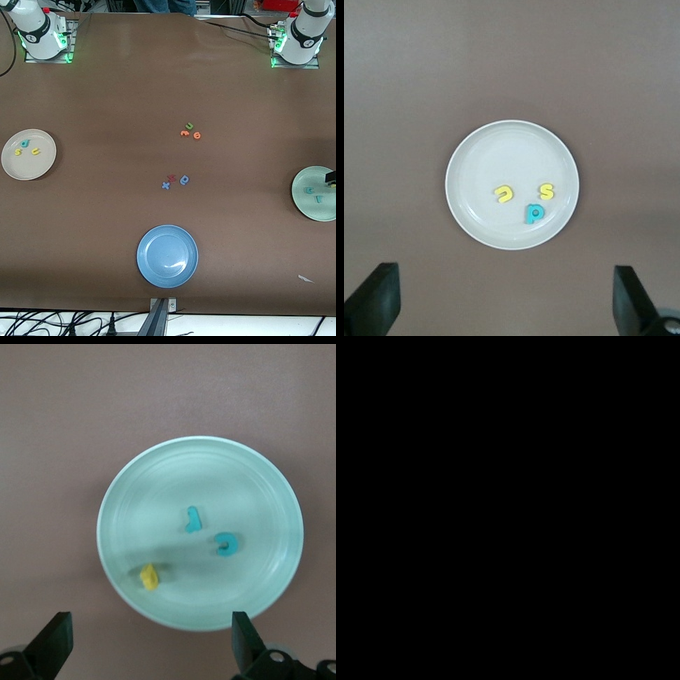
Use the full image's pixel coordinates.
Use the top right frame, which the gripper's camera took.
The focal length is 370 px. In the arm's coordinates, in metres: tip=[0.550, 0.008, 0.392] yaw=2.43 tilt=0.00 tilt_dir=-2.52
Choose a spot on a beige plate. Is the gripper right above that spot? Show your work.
Beige plate: at (485, 158)
Spot straight below the gripper: (523, 151)
Error right in the picture ≈ -0.058 m
Error up in the picture ≈ -0.011 m
Picture right, in the arm's axes = (cos(yaw), sin(yaw)) = (cos(2.43), sin(2.43)) = (-0.757, 0.653)
Picture up, in the arm's axes = (-sin(yaw), cos(yaw)) = (-0.653, -0.757)
Move = error right × picture right + error up × picture up = -0.058 × (-0.757, 0.653) + (-0.011) × (-0.653, -0.757) = (0.051, -0.030) m
Target = tip + move = (0.550, 0.008) + (0.051, -0.030) = (0.601, -0.022) m
Length of the move = √(0.051² + (-0.030)²) = 0.059 m
Lined up (within 0.02 m)? 0.059 ≥ 0.02, so no
